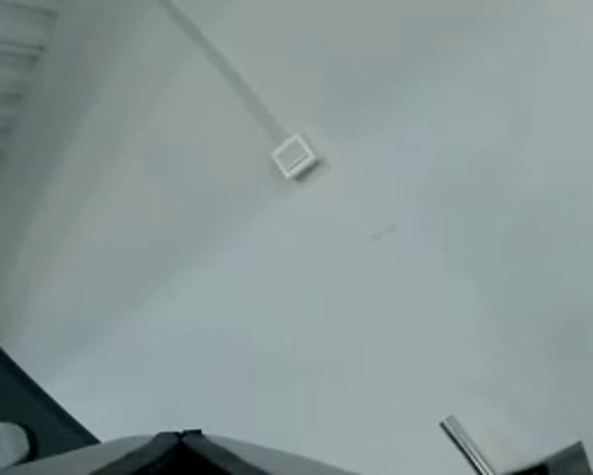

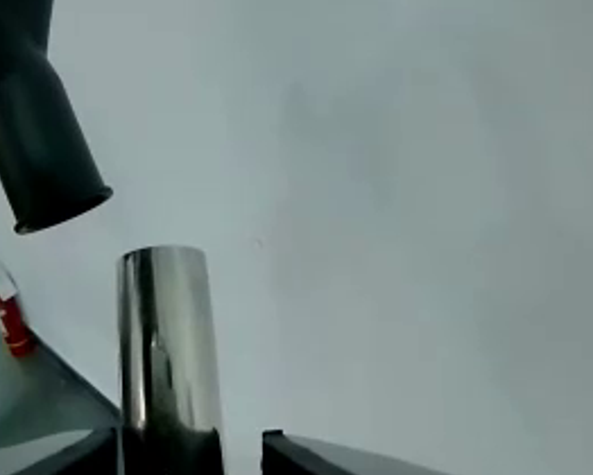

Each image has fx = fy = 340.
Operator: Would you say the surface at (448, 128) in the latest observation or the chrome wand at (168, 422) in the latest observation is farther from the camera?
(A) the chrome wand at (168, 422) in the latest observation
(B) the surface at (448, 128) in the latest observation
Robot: B
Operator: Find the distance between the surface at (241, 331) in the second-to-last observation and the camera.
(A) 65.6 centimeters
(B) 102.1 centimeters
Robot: B
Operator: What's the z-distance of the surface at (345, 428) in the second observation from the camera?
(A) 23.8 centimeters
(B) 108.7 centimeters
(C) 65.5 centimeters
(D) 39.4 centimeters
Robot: D
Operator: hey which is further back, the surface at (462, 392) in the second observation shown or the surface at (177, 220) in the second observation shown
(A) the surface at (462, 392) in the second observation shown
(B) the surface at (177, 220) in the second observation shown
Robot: B
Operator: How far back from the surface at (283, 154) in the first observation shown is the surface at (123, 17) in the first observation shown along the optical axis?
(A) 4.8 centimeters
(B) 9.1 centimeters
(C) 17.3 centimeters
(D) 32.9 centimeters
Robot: C
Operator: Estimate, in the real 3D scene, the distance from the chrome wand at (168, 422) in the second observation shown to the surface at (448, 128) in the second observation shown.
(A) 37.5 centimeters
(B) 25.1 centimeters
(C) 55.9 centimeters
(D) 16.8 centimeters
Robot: B
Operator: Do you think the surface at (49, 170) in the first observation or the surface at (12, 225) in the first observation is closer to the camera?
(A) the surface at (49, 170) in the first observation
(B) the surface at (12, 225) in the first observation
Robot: A
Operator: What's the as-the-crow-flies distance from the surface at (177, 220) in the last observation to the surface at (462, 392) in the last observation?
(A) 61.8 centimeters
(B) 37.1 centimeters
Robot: B
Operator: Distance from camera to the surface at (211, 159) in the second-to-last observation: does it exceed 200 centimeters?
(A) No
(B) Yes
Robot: A
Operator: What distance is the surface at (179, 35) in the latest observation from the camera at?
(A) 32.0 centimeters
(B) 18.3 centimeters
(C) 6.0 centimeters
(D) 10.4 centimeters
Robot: A
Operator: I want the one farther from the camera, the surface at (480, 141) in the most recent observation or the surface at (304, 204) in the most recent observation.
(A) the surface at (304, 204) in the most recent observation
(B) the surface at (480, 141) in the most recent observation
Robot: A
